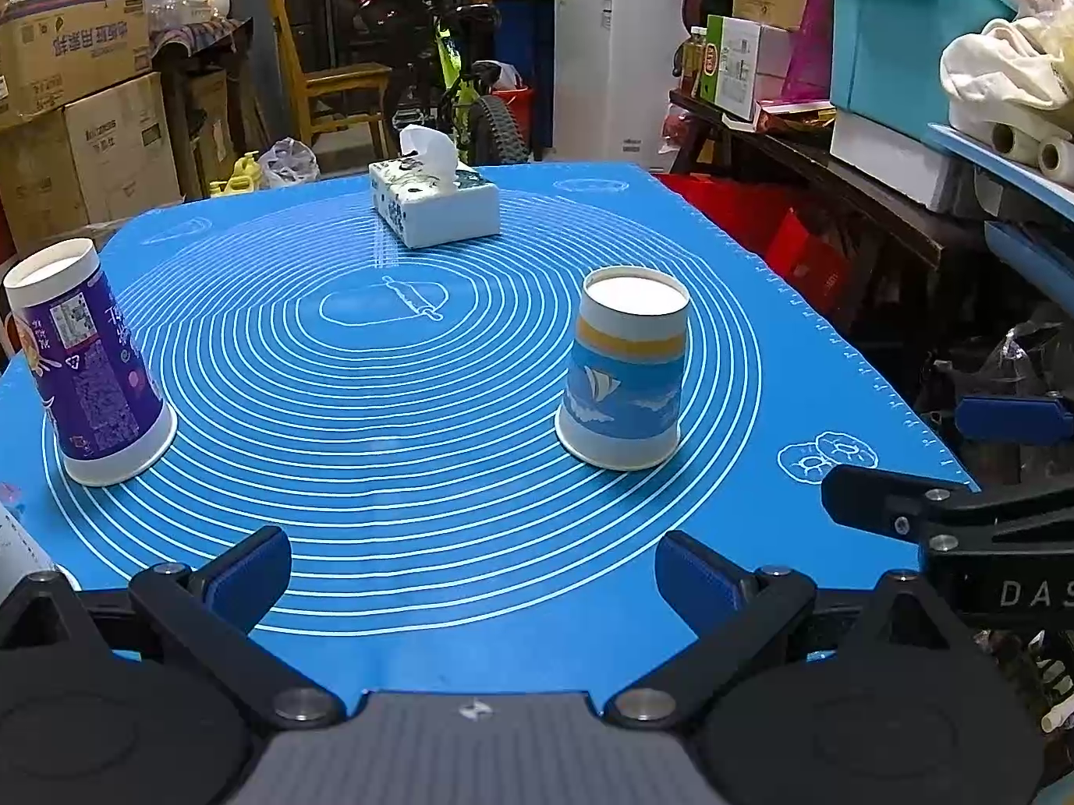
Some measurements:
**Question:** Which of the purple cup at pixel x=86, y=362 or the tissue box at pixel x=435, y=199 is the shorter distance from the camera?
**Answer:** the purple cup

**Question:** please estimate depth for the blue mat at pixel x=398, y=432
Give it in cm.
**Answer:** ~30.7 centimeters

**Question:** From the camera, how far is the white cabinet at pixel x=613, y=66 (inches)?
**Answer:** ~53.5 inches

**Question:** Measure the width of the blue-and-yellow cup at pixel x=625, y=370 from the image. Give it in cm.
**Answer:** ~5.4 centimeters

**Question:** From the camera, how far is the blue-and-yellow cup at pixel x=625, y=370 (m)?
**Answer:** ~0.254 meters

